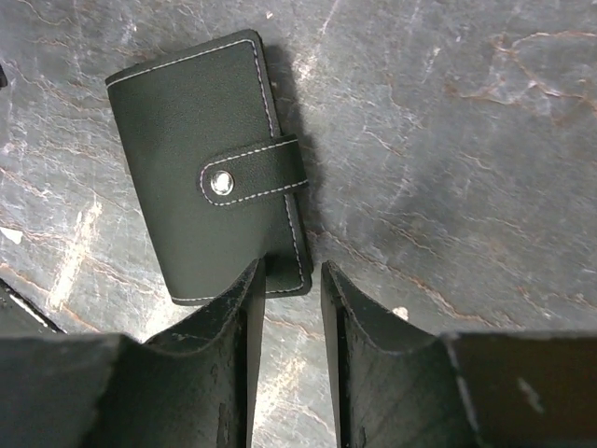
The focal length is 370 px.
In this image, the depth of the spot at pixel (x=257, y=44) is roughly 5 in.
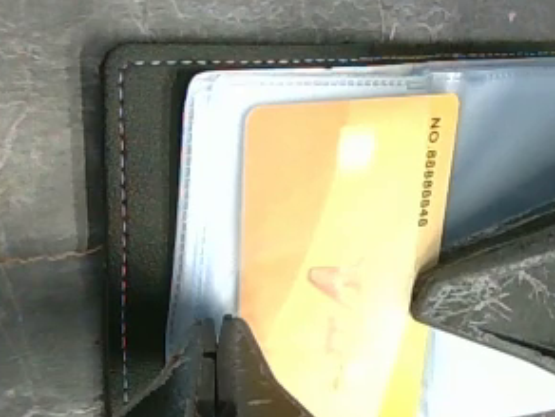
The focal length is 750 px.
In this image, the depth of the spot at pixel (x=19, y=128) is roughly 5 in.
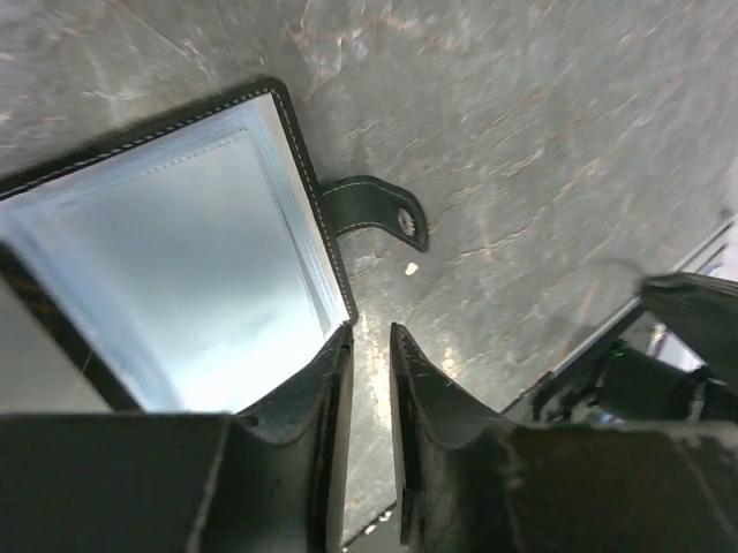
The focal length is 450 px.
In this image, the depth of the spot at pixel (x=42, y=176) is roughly 4 in.
